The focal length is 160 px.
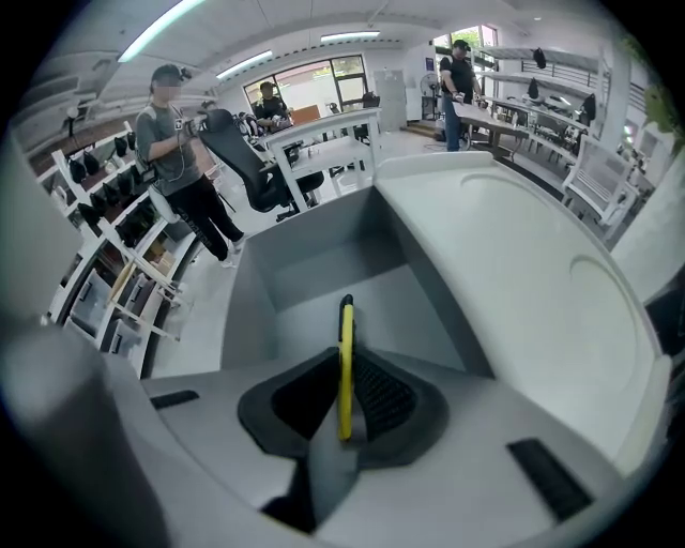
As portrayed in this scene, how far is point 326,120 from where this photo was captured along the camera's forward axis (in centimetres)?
58.5

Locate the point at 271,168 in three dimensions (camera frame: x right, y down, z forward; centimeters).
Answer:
(-43.0, -56.4, 76.6)

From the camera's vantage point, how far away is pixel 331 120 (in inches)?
23.21

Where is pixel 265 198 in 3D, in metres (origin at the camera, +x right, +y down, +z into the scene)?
(-0.553, -0.475, 0.965)

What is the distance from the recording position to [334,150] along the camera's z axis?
2.808ft

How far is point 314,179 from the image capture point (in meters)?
0.949

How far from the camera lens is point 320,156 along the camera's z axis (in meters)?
0.827

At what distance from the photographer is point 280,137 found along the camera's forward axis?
607mm

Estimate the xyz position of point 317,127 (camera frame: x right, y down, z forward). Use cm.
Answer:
(-14.5, -67.1, 61.2)

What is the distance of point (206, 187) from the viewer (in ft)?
3.288

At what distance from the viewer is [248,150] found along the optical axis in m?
0.959

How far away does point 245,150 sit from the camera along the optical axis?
91.3 centimetres
